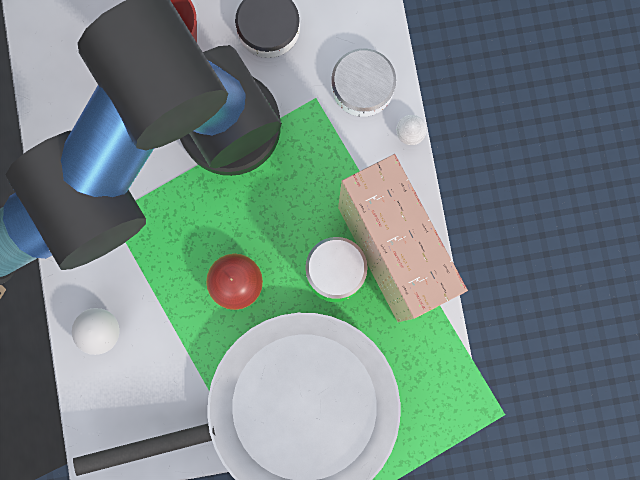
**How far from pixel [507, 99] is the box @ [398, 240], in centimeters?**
Around 123.4 cm.

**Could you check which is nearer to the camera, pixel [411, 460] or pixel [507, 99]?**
Pixel [411, 460].

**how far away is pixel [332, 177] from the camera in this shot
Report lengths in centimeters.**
Around 119.9 cm.

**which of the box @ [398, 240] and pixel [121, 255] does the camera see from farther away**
Pixel [121, 255].

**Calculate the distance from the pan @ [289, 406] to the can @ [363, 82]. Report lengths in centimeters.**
Around 43.1 cm.

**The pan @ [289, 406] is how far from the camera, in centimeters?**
Around 116.2 cm.

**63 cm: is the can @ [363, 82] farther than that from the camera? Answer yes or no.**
Yes.

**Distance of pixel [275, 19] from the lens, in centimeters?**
Around 118.8 cm.

